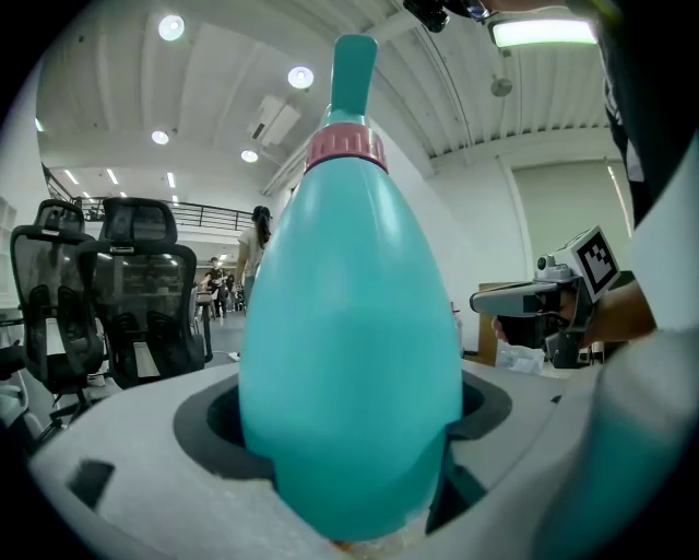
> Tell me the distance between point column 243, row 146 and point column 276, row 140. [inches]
approx 41in
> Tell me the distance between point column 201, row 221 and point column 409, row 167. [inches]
approx 213in
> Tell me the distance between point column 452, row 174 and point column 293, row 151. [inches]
approx 181in
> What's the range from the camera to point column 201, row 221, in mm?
It's 3662mm away.
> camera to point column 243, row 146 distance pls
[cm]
It's roughly 343cm from the lens.
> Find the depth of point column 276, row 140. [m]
The camera is 3.53m from point column 276, row 140.
